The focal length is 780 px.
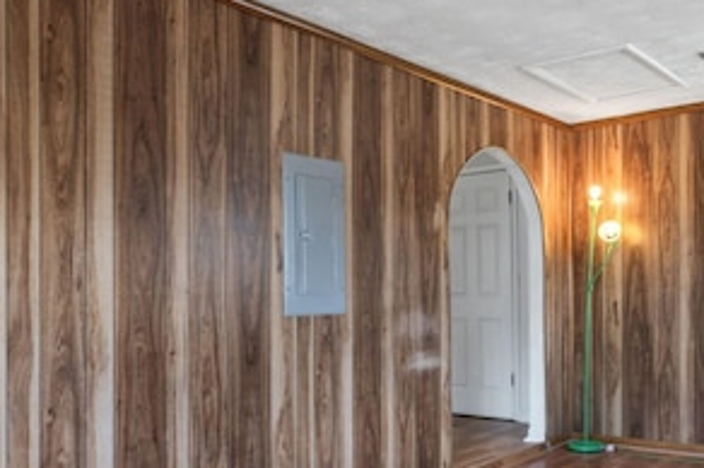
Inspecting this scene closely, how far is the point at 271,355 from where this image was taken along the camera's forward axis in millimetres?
3455

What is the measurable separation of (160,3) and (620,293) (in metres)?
3.71

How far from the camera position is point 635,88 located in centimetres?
472

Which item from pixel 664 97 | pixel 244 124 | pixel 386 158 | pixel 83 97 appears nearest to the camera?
pixel 83 97

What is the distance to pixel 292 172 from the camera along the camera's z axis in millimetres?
3620

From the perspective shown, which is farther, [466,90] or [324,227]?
[466,90]

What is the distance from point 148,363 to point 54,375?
1.19 ft

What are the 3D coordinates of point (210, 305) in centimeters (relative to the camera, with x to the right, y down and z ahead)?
(-56, 30, 323)

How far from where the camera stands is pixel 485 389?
6481 mm

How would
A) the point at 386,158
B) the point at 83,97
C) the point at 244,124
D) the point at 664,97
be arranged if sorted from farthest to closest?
1. the point at 664,97
2. the point at 386,158
3. the point at 244,124
4. the point at 83,97

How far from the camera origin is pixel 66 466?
272cm

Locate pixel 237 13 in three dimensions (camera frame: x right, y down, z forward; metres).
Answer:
(-0.47, -0.91, 3.49)

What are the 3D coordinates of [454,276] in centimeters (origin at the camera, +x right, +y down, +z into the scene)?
(90, 38, 670)

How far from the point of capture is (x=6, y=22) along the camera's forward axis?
8.91 feet

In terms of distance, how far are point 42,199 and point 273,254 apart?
1.04 metres

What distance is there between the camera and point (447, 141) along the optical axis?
4642 millimetres

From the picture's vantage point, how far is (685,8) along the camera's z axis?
11.3 ft

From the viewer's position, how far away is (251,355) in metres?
3.38

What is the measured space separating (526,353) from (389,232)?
8.10ft

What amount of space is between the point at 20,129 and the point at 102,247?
47 cm

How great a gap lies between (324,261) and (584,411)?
111 inches

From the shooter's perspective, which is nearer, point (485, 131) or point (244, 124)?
point (244, 124)

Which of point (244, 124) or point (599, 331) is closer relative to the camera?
point (244, 124)
